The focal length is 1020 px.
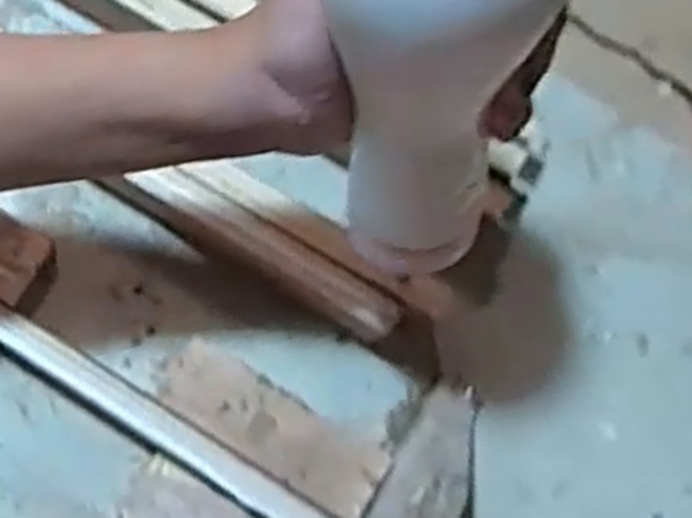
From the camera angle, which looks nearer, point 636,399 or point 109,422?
point 109,422

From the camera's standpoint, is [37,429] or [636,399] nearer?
[37,429]

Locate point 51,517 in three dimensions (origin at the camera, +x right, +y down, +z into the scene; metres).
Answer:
(-0.126, 0.113, 0.431)

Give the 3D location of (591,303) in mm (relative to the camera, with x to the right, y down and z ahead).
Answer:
(107, 20, 516)

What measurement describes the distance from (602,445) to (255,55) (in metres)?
0.272

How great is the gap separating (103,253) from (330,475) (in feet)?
0.453

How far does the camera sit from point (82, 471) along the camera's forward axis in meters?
0.439

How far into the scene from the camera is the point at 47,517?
431mm

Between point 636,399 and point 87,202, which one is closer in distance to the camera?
point 87,202

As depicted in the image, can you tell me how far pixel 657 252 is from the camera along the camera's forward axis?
0.530 meters

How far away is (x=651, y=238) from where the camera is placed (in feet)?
1.741

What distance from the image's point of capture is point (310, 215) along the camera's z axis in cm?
44.7

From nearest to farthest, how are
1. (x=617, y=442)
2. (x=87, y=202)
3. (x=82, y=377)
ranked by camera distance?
(x=82, y=377), (x=87, y=202), (x=617, y=442)

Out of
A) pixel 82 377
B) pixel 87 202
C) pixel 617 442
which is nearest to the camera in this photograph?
pixel 82 377

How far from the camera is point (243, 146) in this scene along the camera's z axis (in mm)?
339

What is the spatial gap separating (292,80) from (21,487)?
8.96 inches

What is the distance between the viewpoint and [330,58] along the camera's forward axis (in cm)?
31.0

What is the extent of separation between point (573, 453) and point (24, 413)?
0.798 ft

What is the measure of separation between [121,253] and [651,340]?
0.803 ft

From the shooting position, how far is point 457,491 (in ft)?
1.425

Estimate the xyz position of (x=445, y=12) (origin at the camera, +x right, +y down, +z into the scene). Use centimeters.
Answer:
(2.2, -6.0, 25.9)

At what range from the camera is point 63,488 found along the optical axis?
435mm

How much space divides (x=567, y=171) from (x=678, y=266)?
0.065 metres
